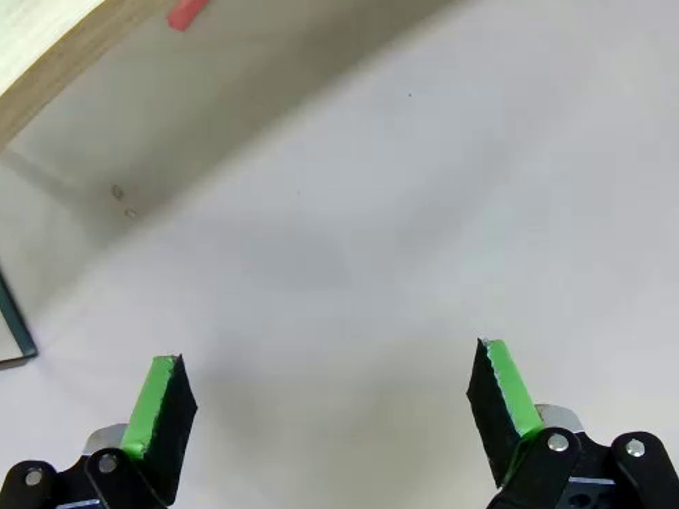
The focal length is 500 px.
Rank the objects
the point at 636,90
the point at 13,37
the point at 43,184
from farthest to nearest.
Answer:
the point at 43,184, the point at 636,90, the point at 13,37

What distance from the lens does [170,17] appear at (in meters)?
0.249

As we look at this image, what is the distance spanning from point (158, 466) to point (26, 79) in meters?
0.090

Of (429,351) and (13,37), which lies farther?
(429,351)

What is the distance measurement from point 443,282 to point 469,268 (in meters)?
0.014

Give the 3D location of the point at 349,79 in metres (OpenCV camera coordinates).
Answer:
(0.005, -0.087, 0.239)

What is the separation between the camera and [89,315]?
0.816 ft

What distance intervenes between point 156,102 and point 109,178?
48 mm

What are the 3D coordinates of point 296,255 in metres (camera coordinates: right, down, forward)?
(-0.021, 0.001, 0.239)

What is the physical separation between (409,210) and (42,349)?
219 mm

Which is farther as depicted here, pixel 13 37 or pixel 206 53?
pixel 206 53

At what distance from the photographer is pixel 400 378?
23.3cm

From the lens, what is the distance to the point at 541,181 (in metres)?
0.230

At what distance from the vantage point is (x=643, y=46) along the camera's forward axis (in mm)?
226

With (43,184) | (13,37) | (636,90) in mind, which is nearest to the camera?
(13,37)

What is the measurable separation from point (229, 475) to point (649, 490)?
0.211 meters

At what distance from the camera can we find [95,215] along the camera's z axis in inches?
9.83

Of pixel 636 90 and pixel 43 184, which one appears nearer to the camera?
pixel 636 90

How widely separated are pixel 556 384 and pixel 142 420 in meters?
0.195

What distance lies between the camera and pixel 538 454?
0.091 meters

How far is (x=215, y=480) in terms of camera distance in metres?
0.240

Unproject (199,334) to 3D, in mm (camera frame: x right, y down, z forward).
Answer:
(-70, 40, 243)

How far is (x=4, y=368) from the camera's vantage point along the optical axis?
0.253m
